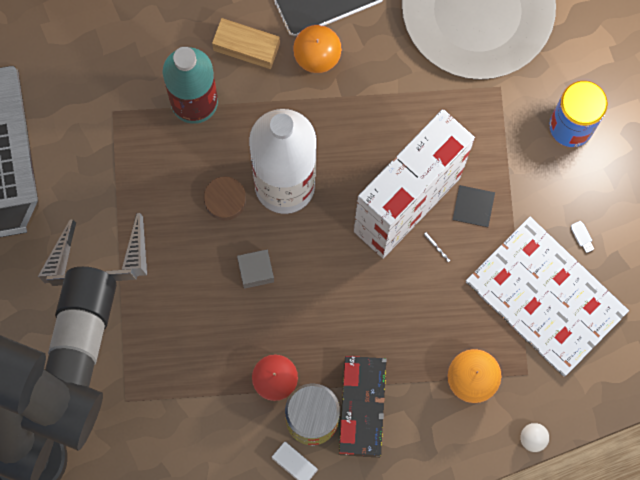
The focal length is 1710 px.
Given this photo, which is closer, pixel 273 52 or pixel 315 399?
pixel 315 399

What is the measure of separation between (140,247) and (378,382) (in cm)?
40.8

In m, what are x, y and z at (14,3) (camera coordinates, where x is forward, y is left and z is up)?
(2.543, 0.454, 0.352)

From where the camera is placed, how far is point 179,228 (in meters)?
2.471

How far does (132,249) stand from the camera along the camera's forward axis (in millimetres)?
2209

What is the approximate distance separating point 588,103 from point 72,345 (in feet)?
2.620

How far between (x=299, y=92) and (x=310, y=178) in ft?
0.682

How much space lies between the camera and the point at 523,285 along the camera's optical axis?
96.31 inches

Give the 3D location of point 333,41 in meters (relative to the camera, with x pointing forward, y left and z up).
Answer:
(2.474, -0.020, 0.287)

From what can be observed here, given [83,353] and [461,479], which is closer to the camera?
[83,353]

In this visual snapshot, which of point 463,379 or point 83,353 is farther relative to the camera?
point 463,379

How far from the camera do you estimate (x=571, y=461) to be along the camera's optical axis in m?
3.020

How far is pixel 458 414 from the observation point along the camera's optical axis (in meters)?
2.419

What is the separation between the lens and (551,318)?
2.437 m

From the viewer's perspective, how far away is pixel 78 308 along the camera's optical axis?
2159 mm

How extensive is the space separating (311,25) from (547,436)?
69.3 centimetres

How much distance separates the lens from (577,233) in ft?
8.096
